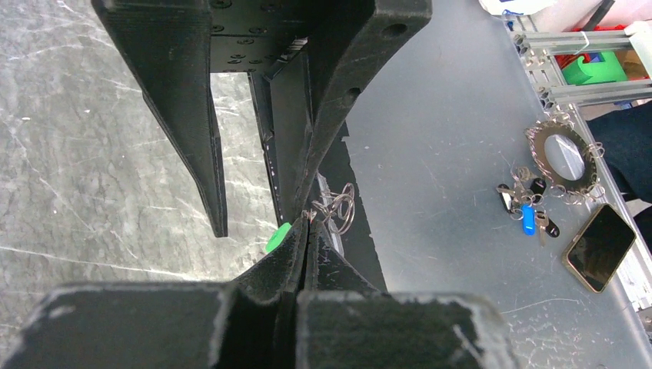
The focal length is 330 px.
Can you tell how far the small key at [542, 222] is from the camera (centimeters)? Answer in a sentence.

Along the camera's viewing axis, the small key at [542, 222] is 51.3cm out.

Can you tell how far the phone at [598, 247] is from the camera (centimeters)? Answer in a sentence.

Along the camera's viewing axis, the phone at [598, 247] is 51.3cm out.

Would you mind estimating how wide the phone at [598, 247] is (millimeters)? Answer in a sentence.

Measured across, the phone at [598, 247] comes to 75mm.

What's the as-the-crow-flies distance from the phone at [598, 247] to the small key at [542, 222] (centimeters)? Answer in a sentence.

The 3D distance between the phone at [598, 247] and the small key at [542, 222] comes to 9.7cm.

